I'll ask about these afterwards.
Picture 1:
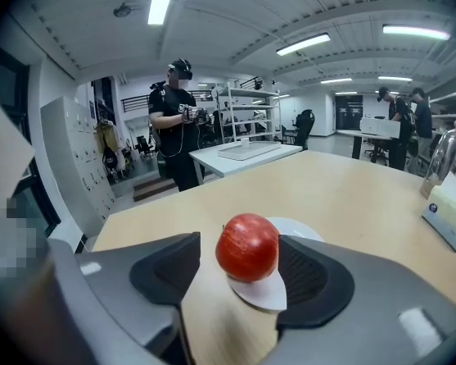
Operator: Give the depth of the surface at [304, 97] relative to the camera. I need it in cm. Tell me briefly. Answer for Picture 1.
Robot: Roughly 444 cm from the viewpoint.
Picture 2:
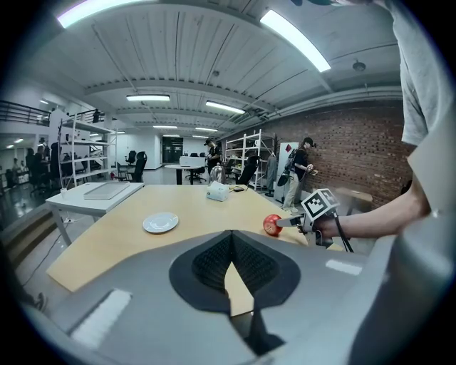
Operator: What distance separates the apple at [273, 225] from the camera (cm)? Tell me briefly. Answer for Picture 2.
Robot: Estimated at 37 cm.
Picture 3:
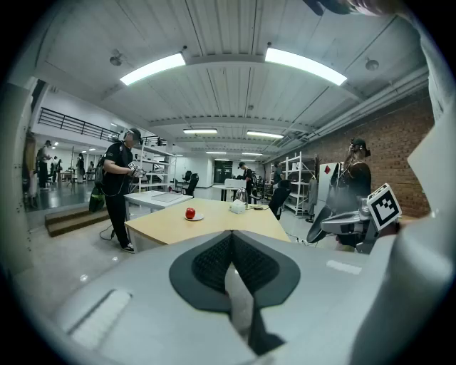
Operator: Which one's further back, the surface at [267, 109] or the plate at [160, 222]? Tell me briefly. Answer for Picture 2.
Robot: The surface at [267, 109] lies farther out.
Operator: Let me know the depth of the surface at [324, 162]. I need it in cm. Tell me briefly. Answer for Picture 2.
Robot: Its depth is about 203 cm.
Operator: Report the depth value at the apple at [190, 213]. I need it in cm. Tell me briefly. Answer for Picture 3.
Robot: Approximately 73 cm.
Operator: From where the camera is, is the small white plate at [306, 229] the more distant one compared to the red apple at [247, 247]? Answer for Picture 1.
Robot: yep
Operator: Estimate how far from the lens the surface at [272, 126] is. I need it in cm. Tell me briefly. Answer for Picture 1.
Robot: 400 cm, roughly.
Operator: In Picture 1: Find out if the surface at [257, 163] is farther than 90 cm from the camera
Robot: nope
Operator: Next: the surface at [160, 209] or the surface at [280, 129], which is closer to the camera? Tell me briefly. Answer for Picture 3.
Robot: The surface at [160, 209] is closer.
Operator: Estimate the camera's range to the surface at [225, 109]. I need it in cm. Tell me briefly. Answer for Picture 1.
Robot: Its depth is about 297 cm.
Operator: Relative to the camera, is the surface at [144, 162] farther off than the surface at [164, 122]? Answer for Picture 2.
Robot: nope
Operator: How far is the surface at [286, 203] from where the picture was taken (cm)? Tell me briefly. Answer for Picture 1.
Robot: Maybe 27 cm.
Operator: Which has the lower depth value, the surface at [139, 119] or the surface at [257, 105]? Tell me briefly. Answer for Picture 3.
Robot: The surface at [257, 105], I think.
